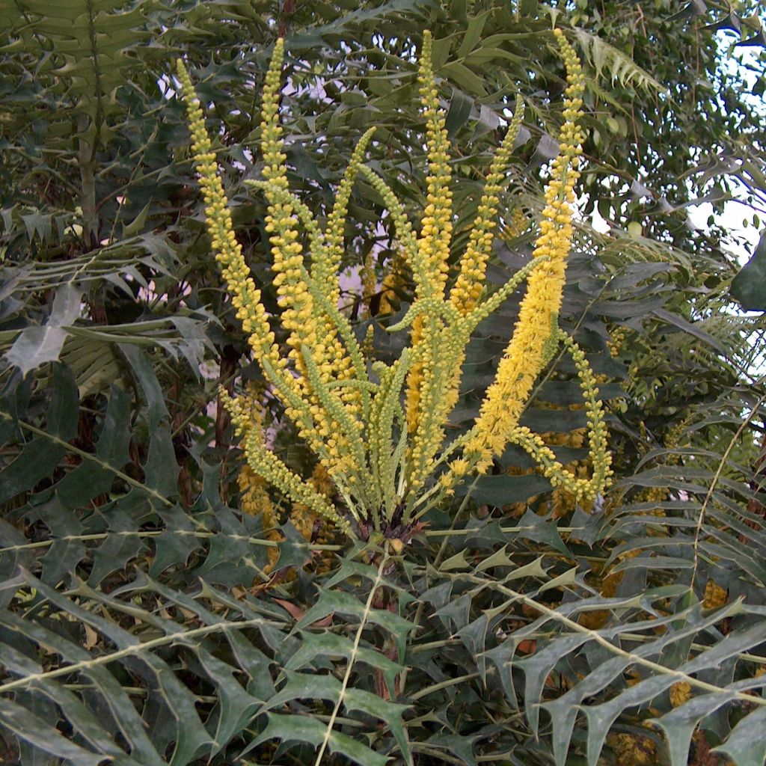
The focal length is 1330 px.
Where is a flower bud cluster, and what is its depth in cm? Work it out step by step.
Position in the image: (538, 286)
Edge pixels: (483, 470), (575, 54)
Size in the image = sqrt((575 - 483)^2 + (470 - 54)^2) = 426 px
Real size: about 28.0 cm
Depth = focal length * real size / size in the image = 1330 * 28.0 / 426 = 87.4 cm
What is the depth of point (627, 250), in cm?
116.0
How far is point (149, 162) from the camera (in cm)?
107.3
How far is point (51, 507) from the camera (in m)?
0.917
